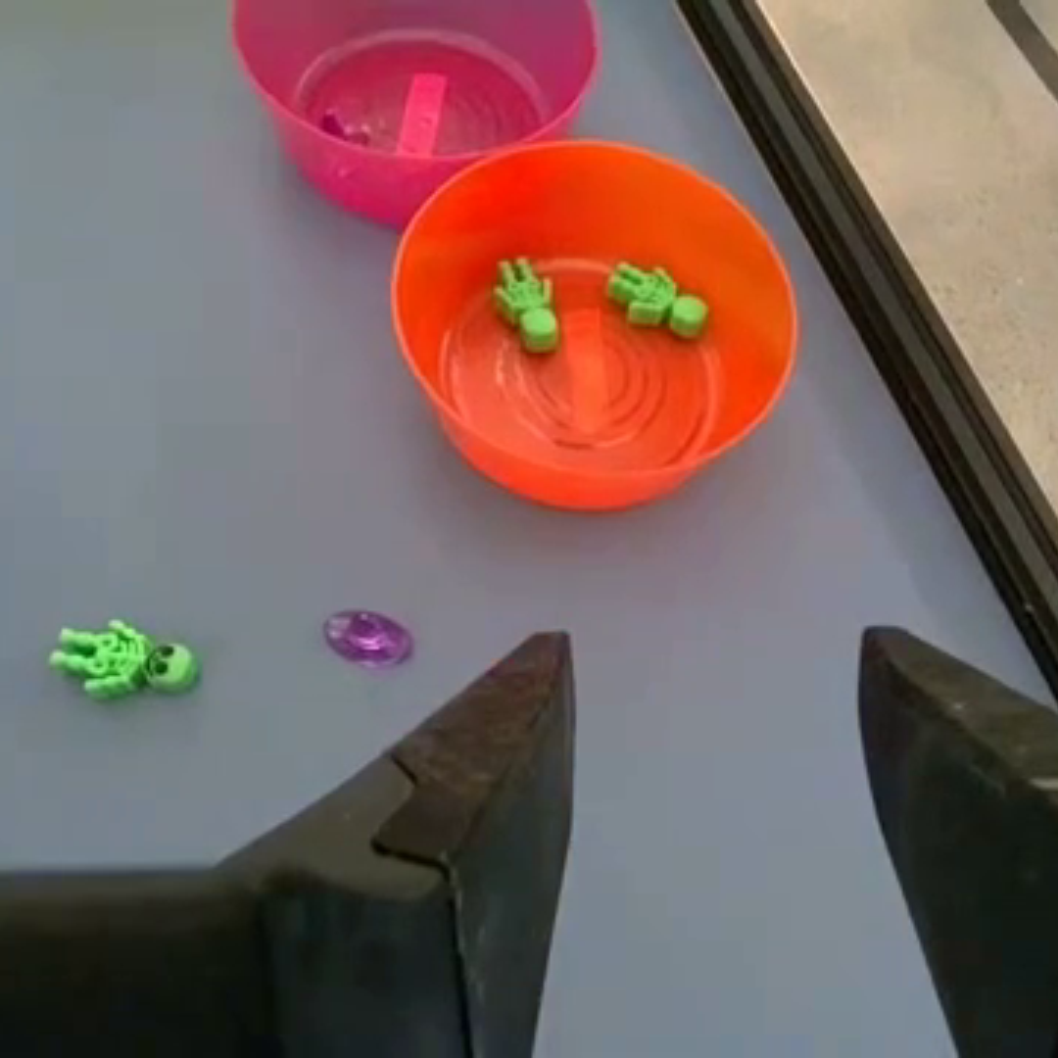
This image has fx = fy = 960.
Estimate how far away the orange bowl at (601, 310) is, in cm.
29.6
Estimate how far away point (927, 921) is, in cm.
8.8
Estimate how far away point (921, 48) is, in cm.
167.1
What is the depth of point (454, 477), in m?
0.29
